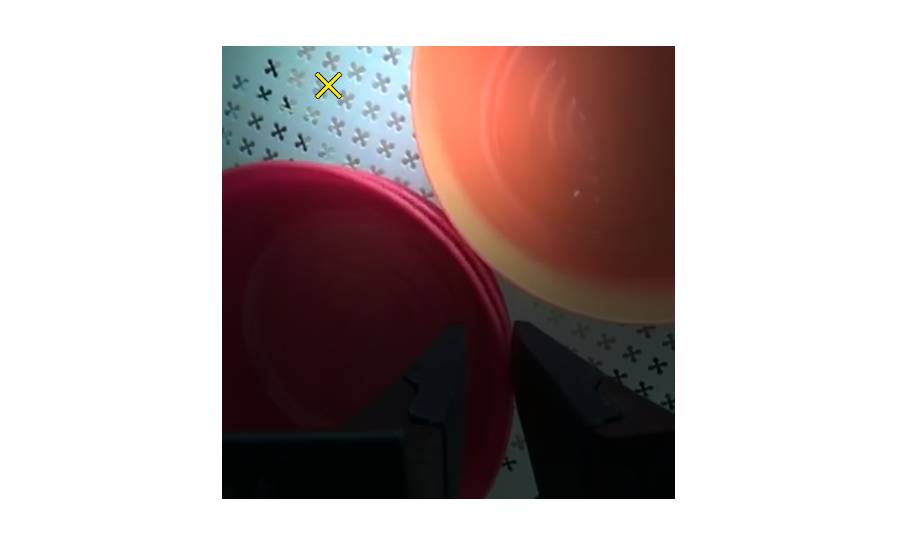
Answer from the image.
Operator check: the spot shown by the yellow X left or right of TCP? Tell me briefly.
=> Left.
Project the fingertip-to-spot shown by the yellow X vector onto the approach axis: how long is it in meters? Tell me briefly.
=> Looks like 0.089 metres.
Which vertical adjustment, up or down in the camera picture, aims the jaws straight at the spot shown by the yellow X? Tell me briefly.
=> Shift up.
